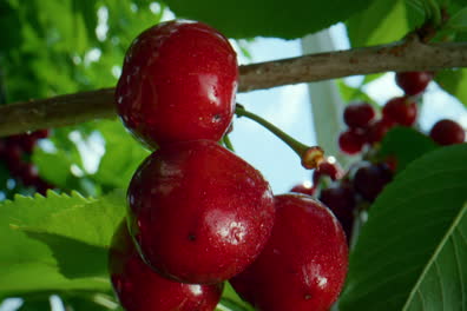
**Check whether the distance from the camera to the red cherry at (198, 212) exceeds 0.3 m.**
No

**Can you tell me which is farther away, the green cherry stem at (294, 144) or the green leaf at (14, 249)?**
The green leaf

